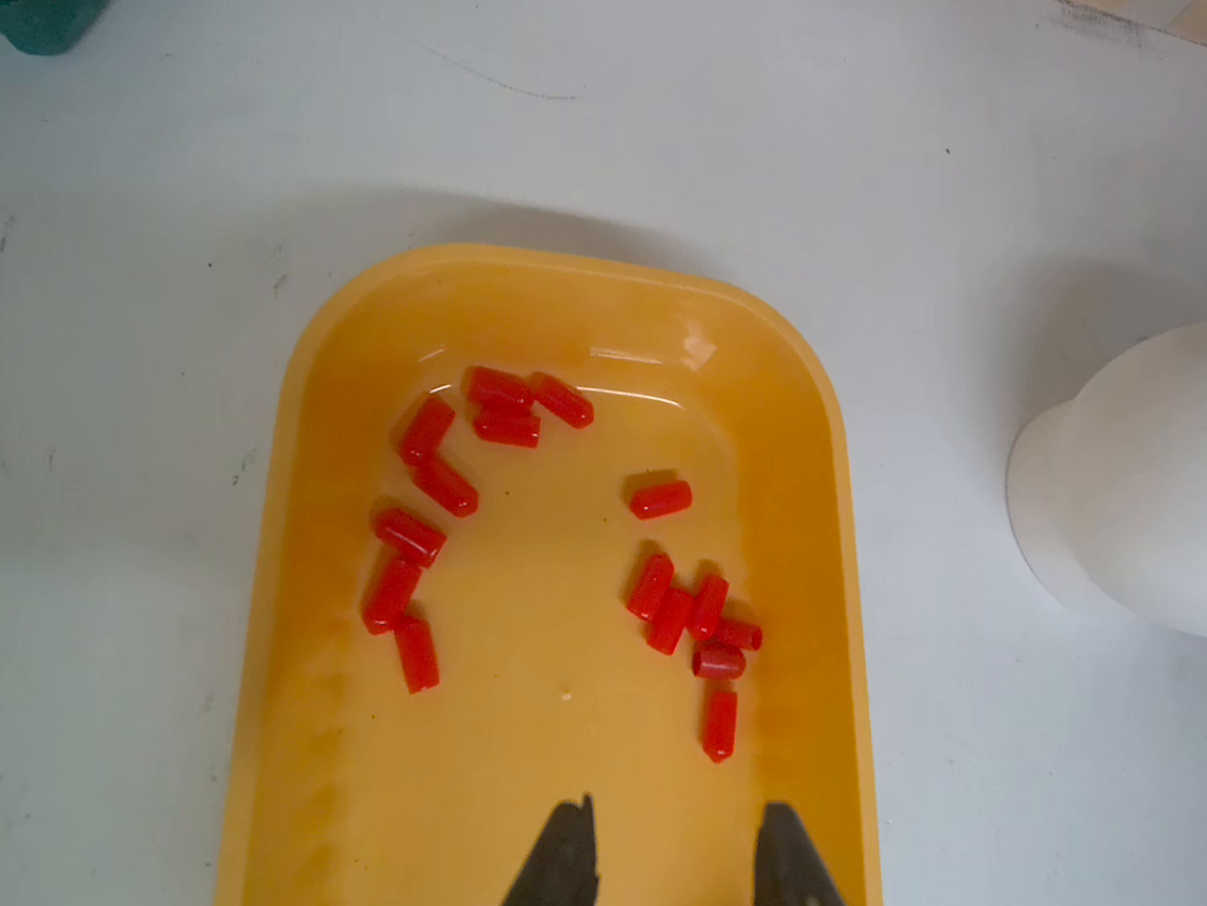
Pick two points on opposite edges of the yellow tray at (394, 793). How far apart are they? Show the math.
True span ≈ 16.7 cm
Edge pixels: (247, 648), (861, 648)
Span in pixels = 861 - 247 = 614 px
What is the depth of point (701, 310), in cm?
21.7
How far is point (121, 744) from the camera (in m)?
0.192
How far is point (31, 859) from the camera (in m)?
0.181
